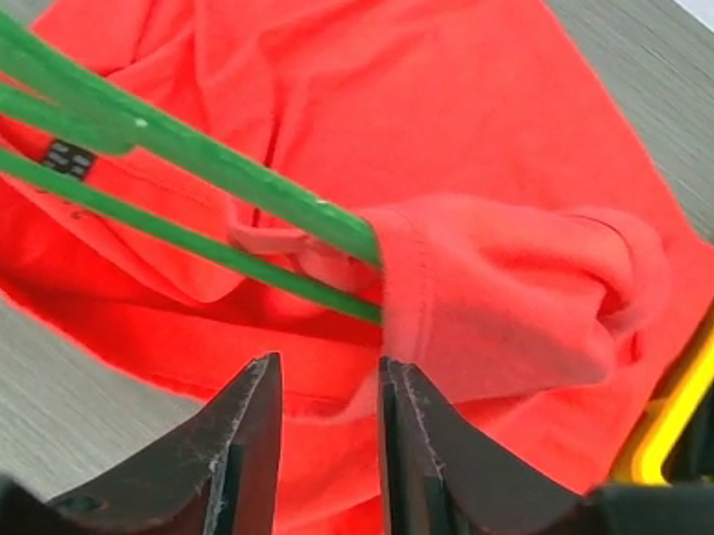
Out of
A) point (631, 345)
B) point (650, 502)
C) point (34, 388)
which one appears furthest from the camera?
point (631, 345)

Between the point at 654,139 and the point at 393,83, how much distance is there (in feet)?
0.673

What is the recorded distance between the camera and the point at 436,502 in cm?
7.7

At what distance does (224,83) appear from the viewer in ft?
1.570

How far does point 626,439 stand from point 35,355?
1.179 feet

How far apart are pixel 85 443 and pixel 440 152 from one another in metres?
0.297

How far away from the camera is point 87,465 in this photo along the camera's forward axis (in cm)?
40.6

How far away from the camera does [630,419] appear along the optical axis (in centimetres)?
43.5

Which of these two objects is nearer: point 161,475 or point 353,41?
point 161,475

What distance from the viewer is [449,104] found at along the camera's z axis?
52.1 centimetres

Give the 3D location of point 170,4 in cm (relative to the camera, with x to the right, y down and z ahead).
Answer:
(-12.6, -17.8, 49.2)

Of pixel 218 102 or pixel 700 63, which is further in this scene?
pixel 700 63

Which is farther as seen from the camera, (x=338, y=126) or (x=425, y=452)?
(x=338, y=126)

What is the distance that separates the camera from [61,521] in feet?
0.135

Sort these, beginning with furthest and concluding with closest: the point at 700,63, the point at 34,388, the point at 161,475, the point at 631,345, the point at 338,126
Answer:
1. the point at 700,63
2. the point at 338,126
3. the point at 631,345
4. the point at 34,388
5. the point at 161,475

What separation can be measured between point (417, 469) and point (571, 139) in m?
0.480

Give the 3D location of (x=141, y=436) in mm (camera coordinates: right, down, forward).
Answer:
(-126, 99, 416)

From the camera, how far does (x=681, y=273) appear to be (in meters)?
0.478

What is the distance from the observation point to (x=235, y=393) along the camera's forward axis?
0.382ft

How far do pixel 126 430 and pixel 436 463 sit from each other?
1.197ft

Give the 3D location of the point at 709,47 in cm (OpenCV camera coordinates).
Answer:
(28.5, -17.8, 59.0)

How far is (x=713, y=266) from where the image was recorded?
48.2cm
